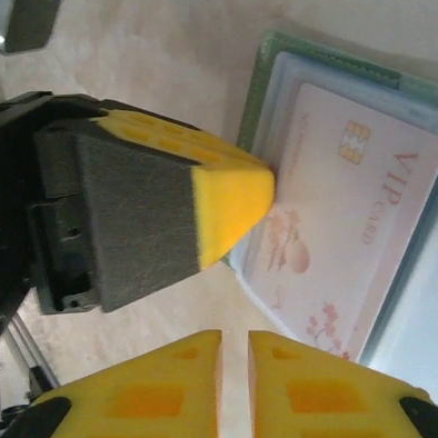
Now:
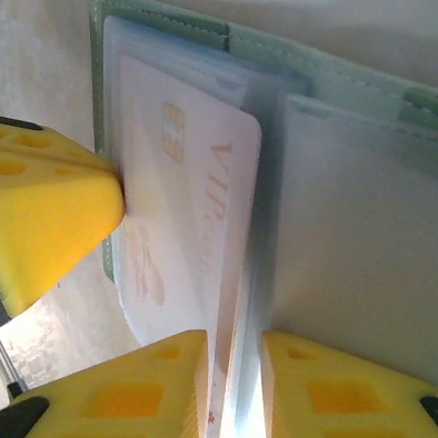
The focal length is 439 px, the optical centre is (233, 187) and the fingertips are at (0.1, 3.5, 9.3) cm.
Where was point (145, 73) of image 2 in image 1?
[328, 98]
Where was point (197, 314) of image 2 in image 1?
[345, 277]
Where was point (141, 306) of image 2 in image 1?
[273, 275]
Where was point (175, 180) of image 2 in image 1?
[347, 176]
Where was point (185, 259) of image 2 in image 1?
[342, 236]
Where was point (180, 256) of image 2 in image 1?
[337, 234]
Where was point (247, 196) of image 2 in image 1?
[426, 189]
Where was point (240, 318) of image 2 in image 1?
[393, 283]
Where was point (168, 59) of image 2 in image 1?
[356, 91]
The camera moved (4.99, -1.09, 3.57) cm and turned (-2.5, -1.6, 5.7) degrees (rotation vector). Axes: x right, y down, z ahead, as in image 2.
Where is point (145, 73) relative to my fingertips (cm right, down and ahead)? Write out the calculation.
In image 1: (328, 98)
Lens distortion: small
With the camera's turn undone = (328, 98) rotated by (2.5, 1.6, -5.7) degrees = (331, 67)
Shift in x = 331 - 145 = 186 px
Pixels from centre = 331 - 233 = 98 px
Depth = (focal length * move right - pixels from centre * move ahead) / shift = (439 * 4.99 - 98 * 3.57) / 186 = (2190.61 - 349.86) / 186 = 1840.75 / 186 = 9.9 cm
Right of the camera = (x - centre x) * depth / focal length = (145 - 233) * 9.9 / 439 = -2.0 cm
Down from the camera = (y - centre y) * depth / focal length = (73 - 187) * 9.9 / 439 = -2.6 cm
Offset = (right, down, depth) - fingertips = (-2.0, -2.6, 9.9) - (0.1, 3.5, 9.3) = (-2.1, -6.1, 0.6) cm
Between the fingers? no
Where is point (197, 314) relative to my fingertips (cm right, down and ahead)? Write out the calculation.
In image 1: (345, 277)
Lens distortion: small
With the camera's turn undone = (345, 277) rotated by (2.5, 1.6, -5.7) degrees = (365, 246)
Shift in x = 365 - 197 = 168 px
Pixels from centre = 365 - 233 = 132 px
Depth = (focal length * move right - pixels from centre * move ahead) / shift = (439 * 4.99 - 132 * 3.57) / 168 = (2190.61 - 471.24) / 168 = 1719.37 / 168 = 10.2 cm
Right of the camera = (x - centre x) * depth / focal length = (197 - 233) * 10.2 / 439 = -0.8 cm
Down from the camera = (y - centre y) * depth / focal length = (314 - 187) * 10.2 / 439 = 3.0 cm
Offset = (right, down, depth) - fingertips = (-0.8, 3.0, 10.2) - (0.1, 3.5, 9.3) = (-0.9, -0.5, 0.9) cm
Between the fingers? maybe
